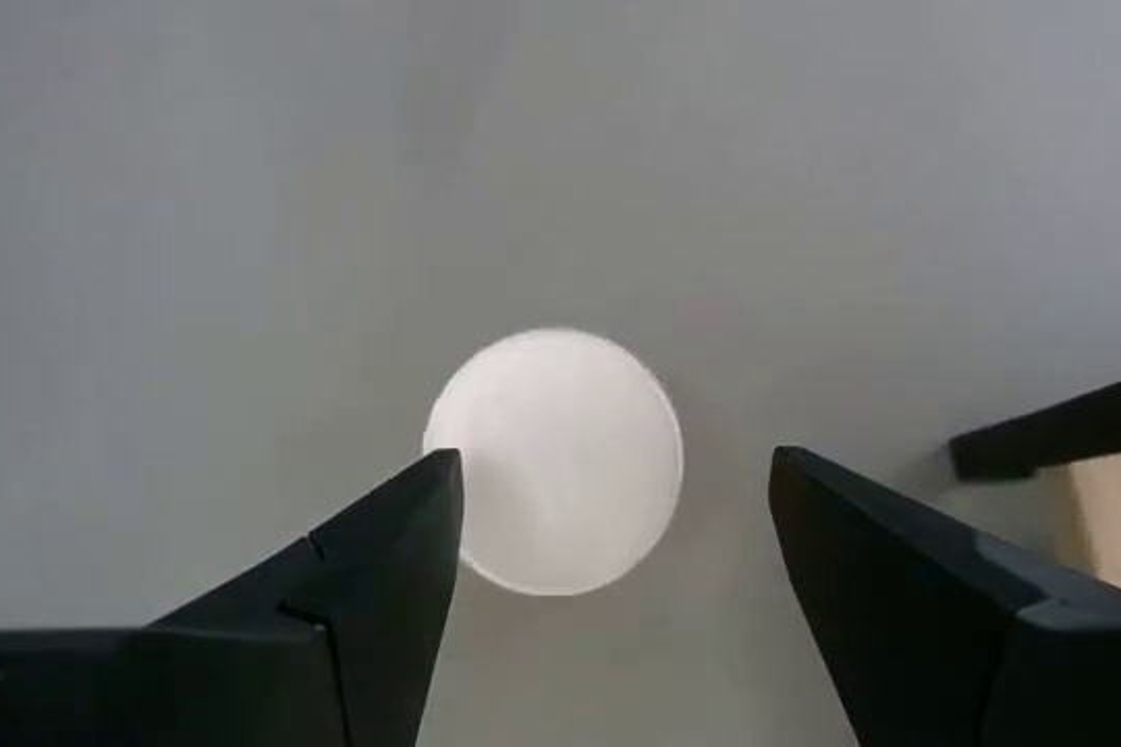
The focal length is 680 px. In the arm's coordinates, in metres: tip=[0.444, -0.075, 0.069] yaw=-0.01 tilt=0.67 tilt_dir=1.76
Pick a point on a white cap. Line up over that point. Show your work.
White cap: at (555, 457)
Where the gripper would land: (635, 486)
Gap right in the image ~ -0.013 m
Gap up in the image ~ 0.005 m
Image right, in the arm's axes = (cos(yaw), sin(yaw)) = (cos(-0.01), sin(-0.01)) = (1.000, -0.010)
Image up, in the arm's axes = (-sin(yaw), cos(yaw)) = (0.010, 1.000)
Move = gap right * image right + gap up * image up = -0.013 * (1.000, -0.010) + 0.005 * (0.010, 1.000) = (-0.013, 0.005) m
Goal = tip + move = (0.444, -0.075) + (-0.013, 0.005) = (0.431, -0.070) m
Length of the move = sqrt((-0.013)**2 + 0.005**2) = 0.014 m
Lined up before the move (within 0.02 m)? 0.014 < 0.02, so yes
